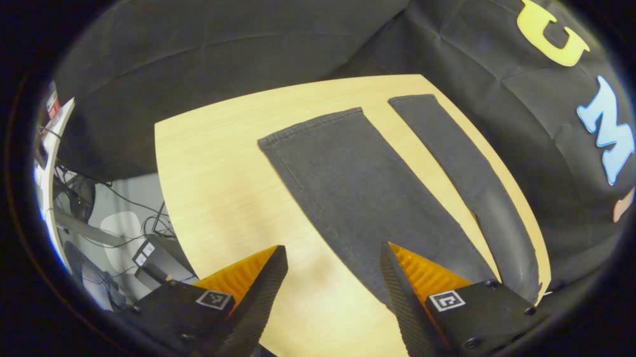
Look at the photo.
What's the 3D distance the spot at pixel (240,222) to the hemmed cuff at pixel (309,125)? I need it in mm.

I'd say 222 millimetres.

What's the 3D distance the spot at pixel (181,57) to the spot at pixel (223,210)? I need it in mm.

I'd say 722 millimetres.

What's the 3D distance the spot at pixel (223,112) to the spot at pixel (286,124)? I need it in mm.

I'd say 123 millimetres.

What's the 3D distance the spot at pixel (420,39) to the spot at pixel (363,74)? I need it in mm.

I'd say 499 millimetres.

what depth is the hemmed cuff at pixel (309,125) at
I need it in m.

About 0.353 metres from the camera.

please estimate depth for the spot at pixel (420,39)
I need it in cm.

I'd estimate 73.4 centimetres.

